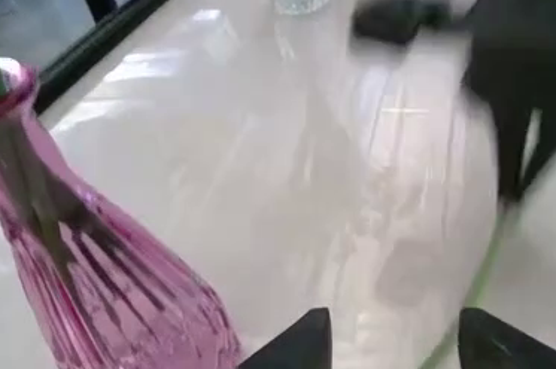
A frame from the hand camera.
Along the approach direction, how far must the gripper still advance to reach the green stem at (443, 354)? I need it in centimeters. No need to be exact.
about 9 cm
If I wanted my jaws lined up with the green stem at (443, 354), how far would I slide sideways? I need it in centimeters. No need to be exact.
right by 3 cm
